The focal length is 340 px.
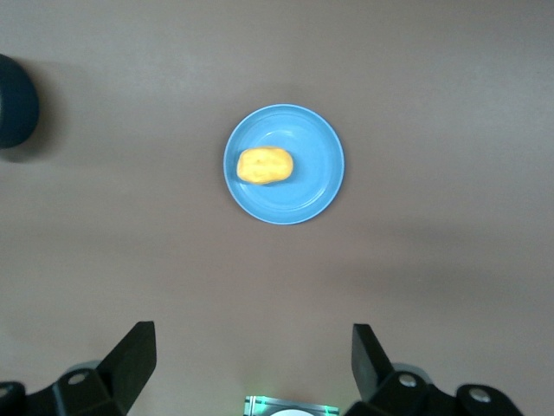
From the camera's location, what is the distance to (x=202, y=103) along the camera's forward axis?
566 mm

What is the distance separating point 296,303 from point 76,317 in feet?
1.466

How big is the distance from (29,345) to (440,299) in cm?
83.2

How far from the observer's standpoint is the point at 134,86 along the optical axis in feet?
1.855

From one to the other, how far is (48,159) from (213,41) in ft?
1.208

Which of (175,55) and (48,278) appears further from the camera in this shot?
(48,278)

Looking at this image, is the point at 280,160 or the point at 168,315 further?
the point at 168,315

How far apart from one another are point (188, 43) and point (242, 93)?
11.8 cm

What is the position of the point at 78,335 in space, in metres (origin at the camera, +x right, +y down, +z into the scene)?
(-0.413, 0.260, 0.682)

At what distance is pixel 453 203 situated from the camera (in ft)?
1.891

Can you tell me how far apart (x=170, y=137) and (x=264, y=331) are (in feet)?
1.327

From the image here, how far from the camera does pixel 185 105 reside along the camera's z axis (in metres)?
0.568

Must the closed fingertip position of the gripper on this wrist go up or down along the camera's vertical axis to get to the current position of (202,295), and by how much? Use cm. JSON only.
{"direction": "down", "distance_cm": 10.7}

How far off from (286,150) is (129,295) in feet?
1.371

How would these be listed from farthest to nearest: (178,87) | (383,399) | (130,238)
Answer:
(130,238) > (178,87) > (383,399)

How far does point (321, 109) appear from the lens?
0.556 metres

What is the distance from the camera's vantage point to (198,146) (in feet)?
1.910

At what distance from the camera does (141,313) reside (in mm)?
662

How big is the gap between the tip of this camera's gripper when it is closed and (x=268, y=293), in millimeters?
482

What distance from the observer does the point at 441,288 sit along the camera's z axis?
2.009 feet

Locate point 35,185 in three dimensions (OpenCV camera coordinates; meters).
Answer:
(-0.453, -0.044, 0.616)

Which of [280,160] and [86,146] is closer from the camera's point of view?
[280,160]

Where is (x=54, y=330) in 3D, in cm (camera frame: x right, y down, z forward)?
(-46.3, 24.9, 68.3)

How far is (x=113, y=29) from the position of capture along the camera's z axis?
547 mm

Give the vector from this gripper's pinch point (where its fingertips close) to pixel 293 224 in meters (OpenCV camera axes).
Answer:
(0.036, -0.032, 0.439)

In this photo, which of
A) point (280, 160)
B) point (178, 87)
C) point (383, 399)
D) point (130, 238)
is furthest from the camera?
point (130, 238)

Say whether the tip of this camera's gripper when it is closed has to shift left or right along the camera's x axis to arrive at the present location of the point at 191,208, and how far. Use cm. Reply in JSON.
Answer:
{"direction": "left", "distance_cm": 14.8}
